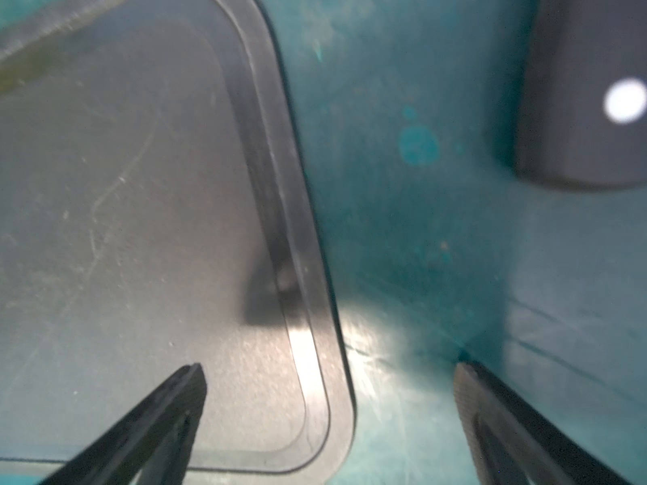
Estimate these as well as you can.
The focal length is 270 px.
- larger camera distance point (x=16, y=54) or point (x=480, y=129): point (x=16, y=54)
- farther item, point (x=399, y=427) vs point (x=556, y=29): point (x=399, y=427)
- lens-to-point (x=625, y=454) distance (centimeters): 9.0
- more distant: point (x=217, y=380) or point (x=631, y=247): point (x=217, y=380)
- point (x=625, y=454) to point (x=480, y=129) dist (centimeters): 10.9
